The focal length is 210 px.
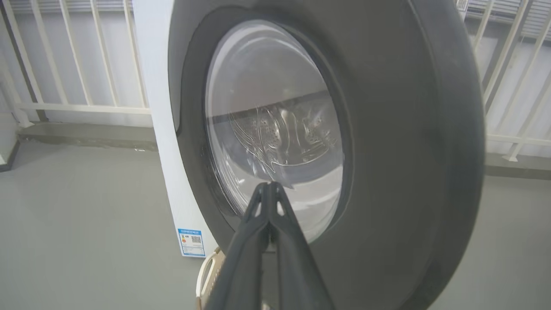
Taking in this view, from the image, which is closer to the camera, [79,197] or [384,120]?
[384,120]

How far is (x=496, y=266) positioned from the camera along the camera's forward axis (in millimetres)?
660

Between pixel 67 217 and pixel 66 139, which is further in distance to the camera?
pixel 66 139

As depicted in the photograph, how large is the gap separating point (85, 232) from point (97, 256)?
0.450 feet

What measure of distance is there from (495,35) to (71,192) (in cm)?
217.0

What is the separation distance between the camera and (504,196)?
1053 millimetres

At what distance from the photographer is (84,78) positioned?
1.113m

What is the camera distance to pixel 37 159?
1118mm

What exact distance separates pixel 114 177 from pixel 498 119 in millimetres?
2193

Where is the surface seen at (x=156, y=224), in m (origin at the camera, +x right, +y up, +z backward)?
(-0.418, -0.269, -0.760)

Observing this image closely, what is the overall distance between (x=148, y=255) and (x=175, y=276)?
0.127 meters

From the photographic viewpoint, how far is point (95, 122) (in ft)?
4.284

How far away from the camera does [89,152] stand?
121.2 cm

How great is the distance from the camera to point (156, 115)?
1.448 feet

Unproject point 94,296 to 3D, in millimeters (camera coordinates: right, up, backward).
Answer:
(-460, -378, -521)

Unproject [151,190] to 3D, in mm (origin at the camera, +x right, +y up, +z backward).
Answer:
(-535, -179, -929)

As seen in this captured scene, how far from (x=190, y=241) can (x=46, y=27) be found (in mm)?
1326

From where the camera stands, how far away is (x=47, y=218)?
744mm

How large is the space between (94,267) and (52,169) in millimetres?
771

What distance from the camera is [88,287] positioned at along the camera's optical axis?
0.540 meters

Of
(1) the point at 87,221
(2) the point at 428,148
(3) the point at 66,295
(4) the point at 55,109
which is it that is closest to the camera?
(2) the point at 428,148

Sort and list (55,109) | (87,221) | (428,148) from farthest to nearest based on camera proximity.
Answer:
(55,109) > (87,221) > (428,148)

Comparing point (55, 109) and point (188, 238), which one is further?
point (55, 109)
